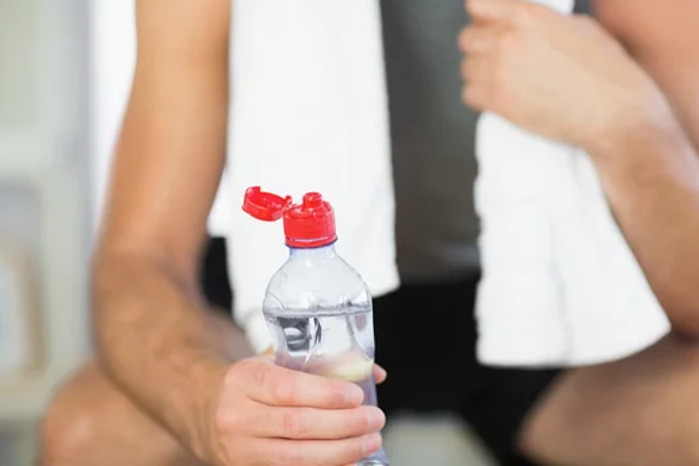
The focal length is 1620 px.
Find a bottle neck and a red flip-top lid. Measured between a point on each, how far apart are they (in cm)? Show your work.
Bottle neck: at (314, 252), depth ≈ 97.1 cm
Red flip-top lid: at (294, 217), depth ≈ 93.4 cm
Difference across the image ≈ 2.4 cm
Depth difference = 97.1 - 93.4 = 3.7 cm
Total distance = √(difference across the image² + depth difference²) = √(2.4² + 3.7²) = 4.4 cm
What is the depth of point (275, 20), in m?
1.107
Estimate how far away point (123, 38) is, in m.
1.166
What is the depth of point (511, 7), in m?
1.128
